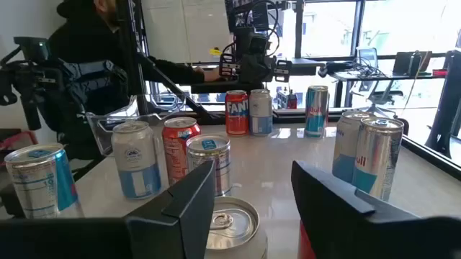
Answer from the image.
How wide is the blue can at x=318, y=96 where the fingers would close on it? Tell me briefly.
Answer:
Just about 5.5 cm.
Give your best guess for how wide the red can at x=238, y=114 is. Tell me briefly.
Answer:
Probably around 6.3 cm.
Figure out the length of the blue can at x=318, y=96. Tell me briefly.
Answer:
Roughly 13.7 cm at its longest.
